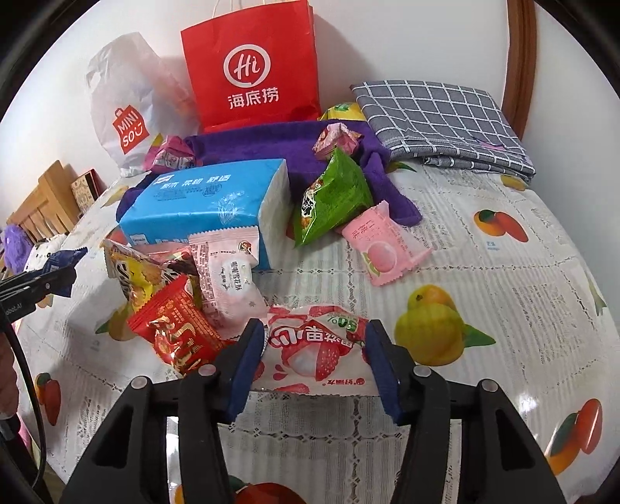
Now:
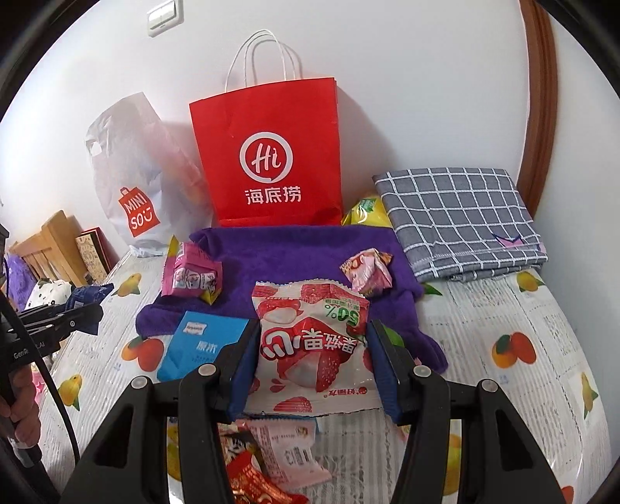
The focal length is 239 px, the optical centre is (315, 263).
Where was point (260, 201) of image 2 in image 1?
[241, 104]
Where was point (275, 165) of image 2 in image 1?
[255, 71]
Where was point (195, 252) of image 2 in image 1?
[177, 141]
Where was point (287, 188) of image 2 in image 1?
[265, 90]
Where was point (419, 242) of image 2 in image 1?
[391, 126]
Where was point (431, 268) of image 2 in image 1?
[402, 144]
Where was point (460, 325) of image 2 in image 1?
[437, 193]
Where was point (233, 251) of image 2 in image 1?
[215, 151]
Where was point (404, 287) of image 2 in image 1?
[371, 148]
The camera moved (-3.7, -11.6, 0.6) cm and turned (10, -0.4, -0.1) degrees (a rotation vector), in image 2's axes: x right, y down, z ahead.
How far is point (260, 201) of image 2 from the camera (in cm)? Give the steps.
In image 1: (241, 104)
Lens distortion: too large to triangulate
Estimated depth: about 38.4 cm
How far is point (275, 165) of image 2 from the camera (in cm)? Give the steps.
In image 1: (255, 71)
Lens distortion: too large to triangulate
Estimated depth: about 34.0 cm
